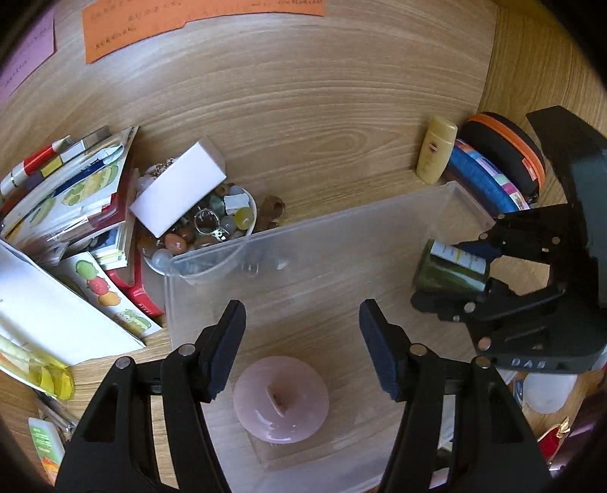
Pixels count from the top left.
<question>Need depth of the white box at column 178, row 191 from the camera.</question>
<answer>14.0 centimeters</answer>
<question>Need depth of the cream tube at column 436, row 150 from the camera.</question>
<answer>26.5 centimeters</answer>
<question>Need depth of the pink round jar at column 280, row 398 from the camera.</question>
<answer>11.1 centimeters</answer>
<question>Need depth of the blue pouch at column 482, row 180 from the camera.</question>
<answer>23.5 centimeters</answer>
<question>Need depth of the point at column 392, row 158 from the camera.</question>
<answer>30.3 centimeters</answer>
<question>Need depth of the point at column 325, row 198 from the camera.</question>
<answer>28.4 centimeters</answer>
